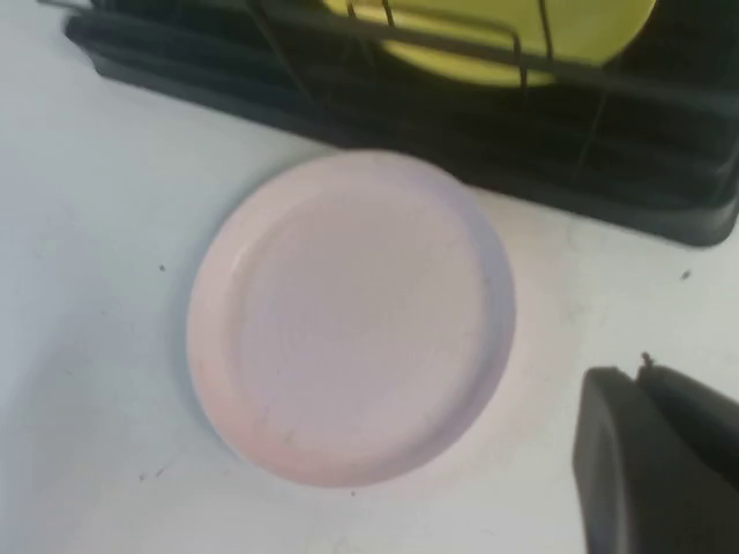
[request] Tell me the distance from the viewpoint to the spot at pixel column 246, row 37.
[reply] About 0.408m
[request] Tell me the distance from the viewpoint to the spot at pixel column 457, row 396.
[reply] About 0.369m
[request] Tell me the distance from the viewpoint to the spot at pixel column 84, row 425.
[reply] About 0.432m
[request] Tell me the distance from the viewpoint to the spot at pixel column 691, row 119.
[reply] About 0.338m
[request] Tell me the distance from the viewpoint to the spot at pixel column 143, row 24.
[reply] About 0.432m
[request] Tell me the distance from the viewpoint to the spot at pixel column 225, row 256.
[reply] About 0.436m
